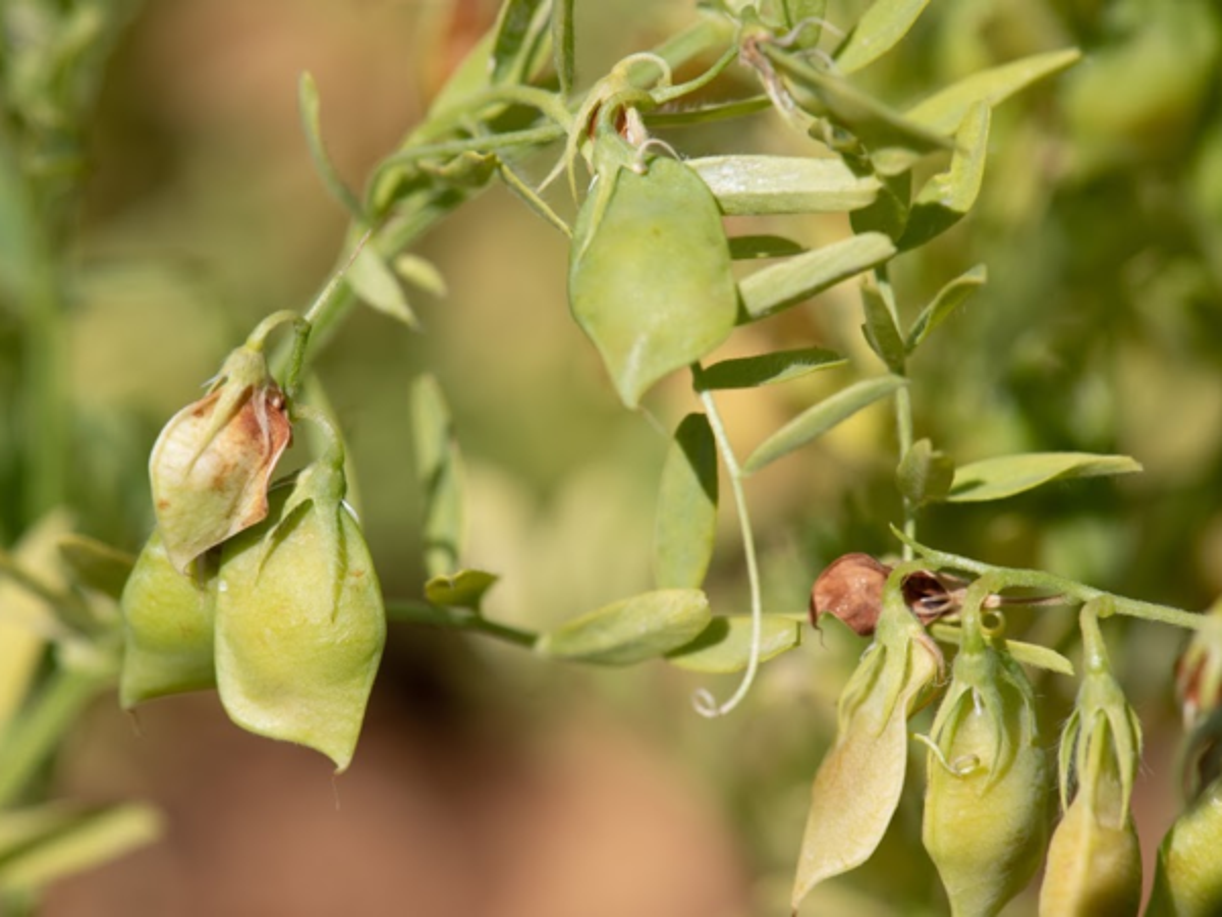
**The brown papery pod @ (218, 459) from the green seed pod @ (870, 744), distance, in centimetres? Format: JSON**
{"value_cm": 3.6}

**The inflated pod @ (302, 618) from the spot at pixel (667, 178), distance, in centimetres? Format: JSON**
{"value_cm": 2.8}

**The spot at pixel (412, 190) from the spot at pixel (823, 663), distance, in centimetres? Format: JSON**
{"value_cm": 5.5}

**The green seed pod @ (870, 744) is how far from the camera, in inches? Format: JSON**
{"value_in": 4.8}

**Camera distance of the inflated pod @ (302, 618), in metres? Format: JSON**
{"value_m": 0.121}

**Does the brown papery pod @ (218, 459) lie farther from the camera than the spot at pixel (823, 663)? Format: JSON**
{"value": false}

